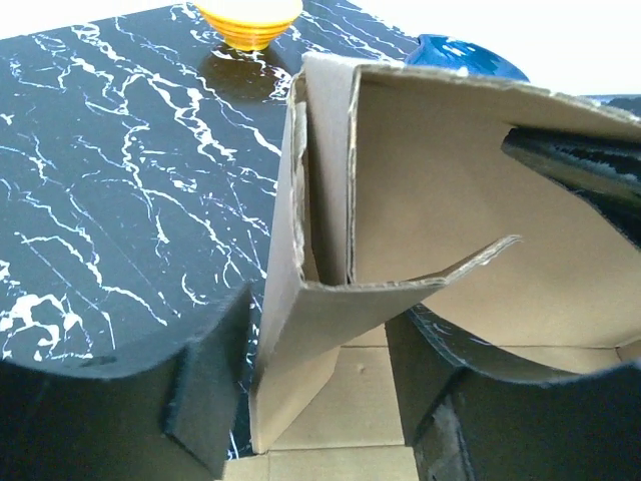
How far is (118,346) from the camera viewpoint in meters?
0.229

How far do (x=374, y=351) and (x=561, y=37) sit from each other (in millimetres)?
508

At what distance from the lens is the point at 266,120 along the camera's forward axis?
1.271 ft

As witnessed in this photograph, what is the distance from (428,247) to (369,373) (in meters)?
0.098

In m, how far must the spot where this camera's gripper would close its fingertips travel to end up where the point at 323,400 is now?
0.107

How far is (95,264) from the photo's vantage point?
0.259 metres

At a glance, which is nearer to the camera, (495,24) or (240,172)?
(240,172)

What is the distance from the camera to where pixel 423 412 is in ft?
0.290

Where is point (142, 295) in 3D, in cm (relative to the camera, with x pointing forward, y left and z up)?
(25.1, 11.6, -3.3)

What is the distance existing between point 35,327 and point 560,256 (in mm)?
301

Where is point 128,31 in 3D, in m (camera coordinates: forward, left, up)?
(0.449, 0.225, 0.247)

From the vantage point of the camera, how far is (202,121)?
37.0 centimetres

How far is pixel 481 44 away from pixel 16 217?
0.608 m

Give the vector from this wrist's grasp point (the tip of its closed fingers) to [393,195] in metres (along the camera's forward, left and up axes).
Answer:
(0.008, -0.031, 0.039)

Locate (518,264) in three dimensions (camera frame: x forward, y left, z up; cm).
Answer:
(21.2, -10.7, -1.1)

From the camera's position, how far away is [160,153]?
33.4 centimetres

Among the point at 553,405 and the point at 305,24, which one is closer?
the point at 553,405

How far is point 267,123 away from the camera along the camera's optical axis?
1.261 ft

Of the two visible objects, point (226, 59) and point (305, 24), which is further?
point (305, 24)

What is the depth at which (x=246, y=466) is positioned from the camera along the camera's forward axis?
0.201 metres

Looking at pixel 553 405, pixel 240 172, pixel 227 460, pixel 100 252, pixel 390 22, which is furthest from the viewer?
pixel 390 22

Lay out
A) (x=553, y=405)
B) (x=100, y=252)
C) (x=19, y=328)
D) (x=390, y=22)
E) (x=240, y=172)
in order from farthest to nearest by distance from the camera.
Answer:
(x=390, y=22) → (x=240, y=172) → (x=100, y=252) → (x=19, y=328) → (x=553, y=405)

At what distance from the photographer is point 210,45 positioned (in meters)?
0.461

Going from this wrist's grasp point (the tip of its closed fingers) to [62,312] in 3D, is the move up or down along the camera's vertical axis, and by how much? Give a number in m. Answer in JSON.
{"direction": "down", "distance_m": 0.022}

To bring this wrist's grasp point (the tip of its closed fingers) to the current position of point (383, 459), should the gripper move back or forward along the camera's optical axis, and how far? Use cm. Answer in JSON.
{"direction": "forward", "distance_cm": 6.5}

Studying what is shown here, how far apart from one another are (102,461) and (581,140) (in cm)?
11.5

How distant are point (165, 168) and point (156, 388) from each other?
287mm
